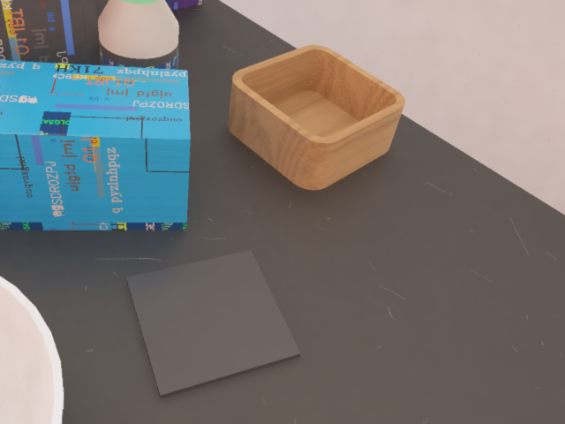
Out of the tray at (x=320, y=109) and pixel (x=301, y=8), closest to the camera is the tray at (x=320, y=109).
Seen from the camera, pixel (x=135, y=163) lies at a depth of 31.2 centimetres.
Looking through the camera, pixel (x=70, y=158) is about 30.4 centimetres away.
